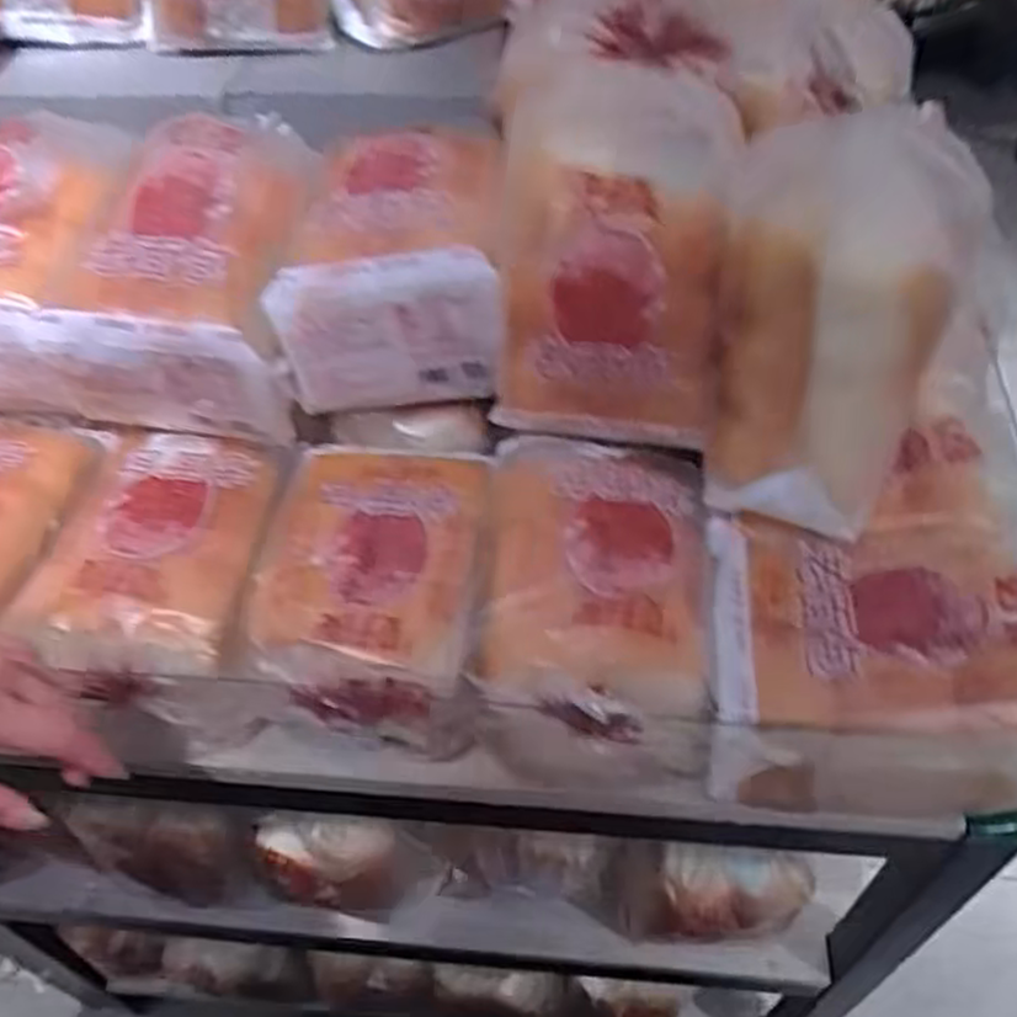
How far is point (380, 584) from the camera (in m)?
0.524
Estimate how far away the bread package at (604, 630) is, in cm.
55.5
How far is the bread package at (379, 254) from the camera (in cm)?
60.1
